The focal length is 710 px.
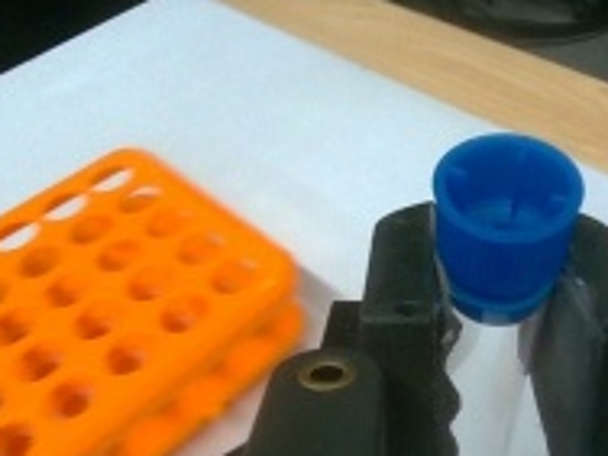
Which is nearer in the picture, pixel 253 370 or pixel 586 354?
pixel 586 354

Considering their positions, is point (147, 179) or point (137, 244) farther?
point (147, 179)

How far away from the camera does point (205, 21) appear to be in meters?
0.517

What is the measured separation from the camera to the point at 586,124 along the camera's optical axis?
0.396 metres

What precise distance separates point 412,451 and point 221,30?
18.22 inches

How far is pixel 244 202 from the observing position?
370 mm

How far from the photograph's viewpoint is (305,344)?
0.976 feet

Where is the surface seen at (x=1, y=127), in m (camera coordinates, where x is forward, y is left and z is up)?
(0.461, 0.180, 0.061)

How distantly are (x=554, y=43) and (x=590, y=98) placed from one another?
4.006 ft

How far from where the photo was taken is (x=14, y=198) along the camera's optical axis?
40.5cm

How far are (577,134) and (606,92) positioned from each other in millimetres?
47

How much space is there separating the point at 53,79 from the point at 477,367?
1.512ft

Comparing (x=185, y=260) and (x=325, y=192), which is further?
(x=325, y=192)

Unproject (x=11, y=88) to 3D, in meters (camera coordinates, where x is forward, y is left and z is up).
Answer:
(0.491, 0.186, 0.090)

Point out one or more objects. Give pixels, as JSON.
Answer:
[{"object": "blue cap", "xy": [502, 228]}]

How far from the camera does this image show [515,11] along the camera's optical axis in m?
1.481

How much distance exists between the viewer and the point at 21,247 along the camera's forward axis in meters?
0.301

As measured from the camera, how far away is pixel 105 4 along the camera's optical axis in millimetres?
1186
